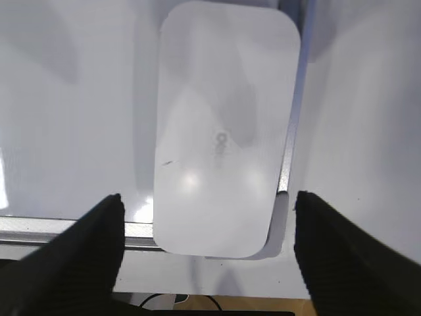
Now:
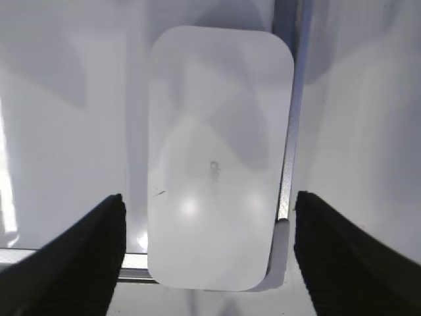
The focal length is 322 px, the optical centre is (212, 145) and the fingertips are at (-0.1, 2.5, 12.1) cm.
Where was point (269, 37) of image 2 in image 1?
[277, 14]
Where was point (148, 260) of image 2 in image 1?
[153, 229]
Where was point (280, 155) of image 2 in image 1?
[283, 131]
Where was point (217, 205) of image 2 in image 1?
[220, 177]
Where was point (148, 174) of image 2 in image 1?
[156, 143]
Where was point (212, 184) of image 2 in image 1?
[216, 157]
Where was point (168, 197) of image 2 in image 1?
[173, 168]
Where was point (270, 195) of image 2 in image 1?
[271, 169]
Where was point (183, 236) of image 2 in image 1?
[187, 206]
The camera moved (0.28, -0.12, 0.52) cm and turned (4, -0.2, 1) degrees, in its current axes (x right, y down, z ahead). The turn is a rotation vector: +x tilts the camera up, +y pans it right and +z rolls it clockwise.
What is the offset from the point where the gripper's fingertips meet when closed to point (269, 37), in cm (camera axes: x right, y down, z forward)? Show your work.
In image 1: (277, 14)
Lens distortion: small
With the camera's turn undone = (277, 14) rotated by (-4, 0.2, -1) degrees = (274, 38)
Parallax in x = 274 - 269 = 5 px, too small to triangulate
Depth ≈ 13.3 cm
Right of the camera = (x - centre x) · depth / focal length = (269 - 212) · 13.3 / 322 = 2.4 cm
Down from the camera = (y - centre y) · depth / focal length = (37 - 145) · 13.3 / 322 = -4.5 cm
From the fingertips = (right, down, depth) - fingertips = (2.4, -4.5, 13.3) - (-0.1, 2.5, 12.1) = (2.5, -7.0, 1.2) cm
Between the fingers? no
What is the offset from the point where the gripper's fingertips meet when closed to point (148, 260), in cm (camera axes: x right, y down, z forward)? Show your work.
In image 1: (153, 229)
Lens distortion: small
With the camera's turn undone = (153, 229) rotated by (-4, 0.2, -1) degrees = (155, 254)
Parallax in x = 155 - 148 = 7 px, too small to triangulate
Depth ≈ 16.2 cm
Right of the camera = (x - centre x) · depth / focal length = (148 - 212) · 16.2 / 322 = -3.2 cm
Down from the camera = (y - centre y) · depth / focal length = (260 - 145) · 16.2 / 322 = 5.8 cm
From the fingertips = (right, down, depth) - fingertips = (-3.2, 5.8, 16.2) - (-0.1, 2.5, 12.1) = (-3.1, 3.3, 4.1) cm
Between the fingers? no
